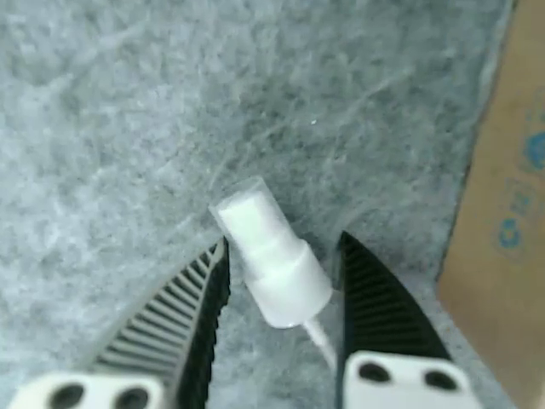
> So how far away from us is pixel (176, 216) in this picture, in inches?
4.7in
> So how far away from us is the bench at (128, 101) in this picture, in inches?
4.1in
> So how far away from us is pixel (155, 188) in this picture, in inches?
4.5in
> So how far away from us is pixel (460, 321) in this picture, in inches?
4.6in
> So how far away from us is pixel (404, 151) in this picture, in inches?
4.4in
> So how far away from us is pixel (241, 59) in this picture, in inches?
4.0in
